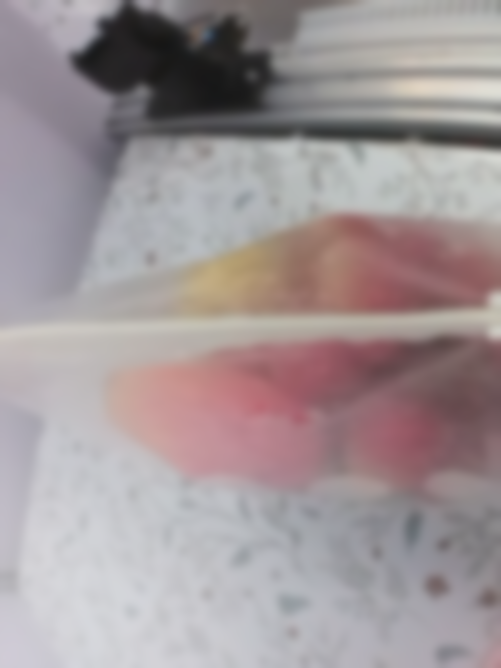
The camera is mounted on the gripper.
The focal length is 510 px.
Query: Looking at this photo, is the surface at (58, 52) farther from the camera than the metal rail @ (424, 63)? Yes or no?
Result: yes
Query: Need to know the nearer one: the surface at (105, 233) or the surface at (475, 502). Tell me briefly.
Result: That would be the surface at (475, 502).
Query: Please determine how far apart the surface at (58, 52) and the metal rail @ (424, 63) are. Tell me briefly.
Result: They're about 0.514 m apart.
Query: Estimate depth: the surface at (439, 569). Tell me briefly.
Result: Close to 0.282 m.
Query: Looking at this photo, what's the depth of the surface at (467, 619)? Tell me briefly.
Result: That's 0.262 m.
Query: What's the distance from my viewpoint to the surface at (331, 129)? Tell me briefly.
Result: About 0.412 m.
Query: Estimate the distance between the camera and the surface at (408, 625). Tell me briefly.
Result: It's roughly 0.288 m from the lens.
